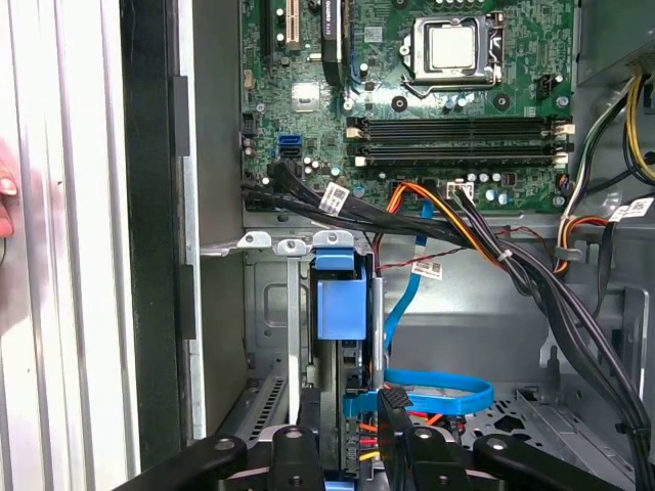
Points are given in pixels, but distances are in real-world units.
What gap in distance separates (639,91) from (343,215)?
22.7cm

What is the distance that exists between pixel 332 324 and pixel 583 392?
22.5cm

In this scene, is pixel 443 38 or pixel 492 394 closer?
pixel 492 394

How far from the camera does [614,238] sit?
0.243 m

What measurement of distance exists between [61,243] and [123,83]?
0.253 meters

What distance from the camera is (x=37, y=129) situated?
0.346 metres

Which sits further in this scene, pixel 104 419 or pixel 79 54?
pixel 104 419

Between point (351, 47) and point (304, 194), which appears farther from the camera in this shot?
point (351, 47)

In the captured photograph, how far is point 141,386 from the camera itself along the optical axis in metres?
0.169

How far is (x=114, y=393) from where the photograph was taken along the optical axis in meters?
0.361

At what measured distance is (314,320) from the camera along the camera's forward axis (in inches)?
7.10

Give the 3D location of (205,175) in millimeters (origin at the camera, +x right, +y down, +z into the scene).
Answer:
(-68, -43, 230)

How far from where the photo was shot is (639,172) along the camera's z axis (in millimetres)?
270

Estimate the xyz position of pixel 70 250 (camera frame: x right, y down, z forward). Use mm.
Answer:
(-225, -1, 353)

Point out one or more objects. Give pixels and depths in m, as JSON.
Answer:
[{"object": "green motherboard", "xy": [409, 102], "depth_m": 0.304}, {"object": "grey metal drive cage", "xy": [268, 308], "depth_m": 0.338}]

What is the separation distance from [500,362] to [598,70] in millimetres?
230

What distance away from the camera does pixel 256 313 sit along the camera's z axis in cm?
33.8

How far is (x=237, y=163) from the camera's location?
1.000 ft
